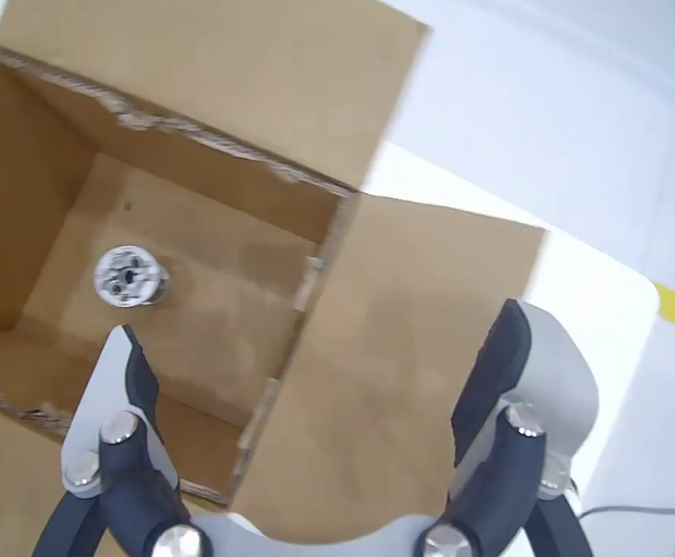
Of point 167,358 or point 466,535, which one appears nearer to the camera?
point 466,535

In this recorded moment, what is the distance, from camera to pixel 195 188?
1.267ft

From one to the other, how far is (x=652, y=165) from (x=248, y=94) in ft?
4.488

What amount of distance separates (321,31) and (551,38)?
4.195 ft

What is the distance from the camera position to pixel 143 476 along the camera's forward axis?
6.9 centimetres

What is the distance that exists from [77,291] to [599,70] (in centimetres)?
151.0

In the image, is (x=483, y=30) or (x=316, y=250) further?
(x=483, y=30)

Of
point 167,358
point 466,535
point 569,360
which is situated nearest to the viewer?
point 466,535

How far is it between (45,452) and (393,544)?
263 millimetres

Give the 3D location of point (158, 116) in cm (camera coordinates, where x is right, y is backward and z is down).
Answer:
(-13.1, -25.9, -11.6)

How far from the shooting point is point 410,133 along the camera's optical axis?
1071mm

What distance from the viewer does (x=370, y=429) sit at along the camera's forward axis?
207mm

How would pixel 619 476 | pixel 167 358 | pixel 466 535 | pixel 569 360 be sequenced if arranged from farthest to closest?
pixel 619 476
pixel 167 358
pixel 569 360
pixel 466 535

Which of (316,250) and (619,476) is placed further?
(619,476)

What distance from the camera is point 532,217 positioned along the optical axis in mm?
443

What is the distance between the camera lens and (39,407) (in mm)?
248

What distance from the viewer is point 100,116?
291mm

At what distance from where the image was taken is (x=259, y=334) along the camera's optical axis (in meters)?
0.386

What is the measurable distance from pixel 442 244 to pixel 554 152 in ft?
3.676

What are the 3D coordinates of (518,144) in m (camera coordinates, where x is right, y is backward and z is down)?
(0.541, -1.084, -0.397)

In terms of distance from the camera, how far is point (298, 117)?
9.83 inches

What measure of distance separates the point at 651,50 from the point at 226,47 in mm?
1564

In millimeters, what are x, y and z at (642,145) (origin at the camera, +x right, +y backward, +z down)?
(956, -1106, -415)
